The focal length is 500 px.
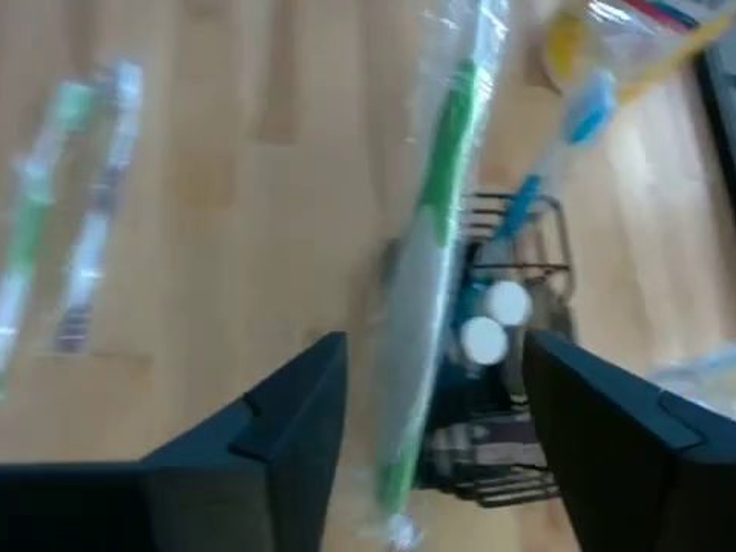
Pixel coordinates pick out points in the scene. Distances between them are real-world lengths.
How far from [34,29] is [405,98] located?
24.7 cm

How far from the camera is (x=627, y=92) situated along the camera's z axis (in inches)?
15.82

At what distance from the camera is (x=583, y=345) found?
1.221 ft

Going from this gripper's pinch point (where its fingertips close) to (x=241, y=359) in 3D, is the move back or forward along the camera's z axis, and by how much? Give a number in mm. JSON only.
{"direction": "forward", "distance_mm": 195}

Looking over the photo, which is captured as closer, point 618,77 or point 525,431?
point 525,431

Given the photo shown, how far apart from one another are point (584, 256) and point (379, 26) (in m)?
0.248

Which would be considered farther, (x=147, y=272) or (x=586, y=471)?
(x=147, y=272)

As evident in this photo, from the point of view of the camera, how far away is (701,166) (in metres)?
0.457

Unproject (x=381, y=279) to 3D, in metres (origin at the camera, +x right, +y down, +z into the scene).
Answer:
(0.009, 0.002, 0.341)

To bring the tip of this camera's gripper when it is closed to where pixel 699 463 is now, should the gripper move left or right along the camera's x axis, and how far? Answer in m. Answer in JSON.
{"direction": "right", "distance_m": 0.021}

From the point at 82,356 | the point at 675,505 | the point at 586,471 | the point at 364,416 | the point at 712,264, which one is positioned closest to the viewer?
the point at 675,505

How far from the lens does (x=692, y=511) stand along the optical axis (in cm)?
5.6

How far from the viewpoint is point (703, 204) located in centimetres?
44.5

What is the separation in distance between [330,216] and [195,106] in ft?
0.377

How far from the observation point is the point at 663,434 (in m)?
0.062

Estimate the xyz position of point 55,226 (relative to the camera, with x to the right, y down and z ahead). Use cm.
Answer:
(-17.7, -2.8, 29.2)

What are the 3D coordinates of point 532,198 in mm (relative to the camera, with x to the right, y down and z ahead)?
(84, -40, 250)

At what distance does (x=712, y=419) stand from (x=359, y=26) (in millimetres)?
394

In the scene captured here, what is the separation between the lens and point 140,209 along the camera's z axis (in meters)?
0.310

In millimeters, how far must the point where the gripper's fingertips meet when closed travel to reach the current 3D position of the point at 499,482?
172

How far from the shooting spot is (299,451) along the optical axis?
69mm

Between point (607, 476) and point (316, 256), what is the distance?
27.3cm

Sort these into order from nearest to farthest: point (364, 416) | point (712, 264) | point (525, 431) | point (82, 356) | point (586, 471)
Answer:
point (586, 471), point (525, 431), point (82, 356), point (364, 416), point (712, 264)

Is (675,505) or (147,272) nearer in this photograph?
(675,505)

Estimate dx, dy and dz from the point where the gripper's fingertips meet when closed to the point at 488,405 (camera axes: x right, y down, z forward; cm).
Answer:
(4.4, 4.8, 14.0)

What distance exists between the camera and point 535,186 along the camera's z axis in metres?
0.246

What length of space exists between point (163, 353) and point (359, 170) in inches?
6.92
